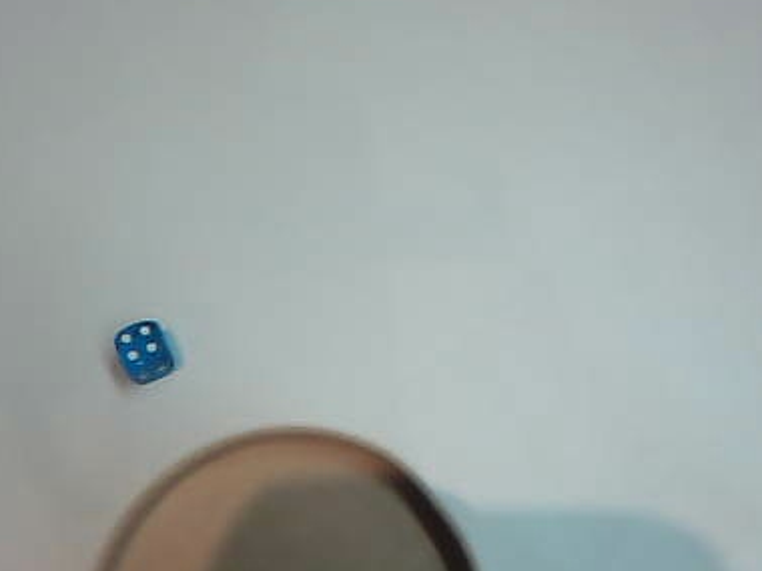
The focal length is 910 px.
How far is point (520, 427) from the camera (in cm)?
22.3
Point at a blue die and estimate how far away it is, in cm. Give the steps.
Pixel: (145, 355)
Edge pixels: (131, 323), (157, 380)
Apparent size = sqrt((157 - 131)^2 + (380 - 323)^2) = 63 px
Physical size: about 1.5 cm
Depth = focal length * physical size / apparent size = 910 * 1.5 / 63 = 21.7 cm
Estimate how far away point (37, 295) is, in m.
0.241
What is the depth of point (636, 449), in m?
0.220
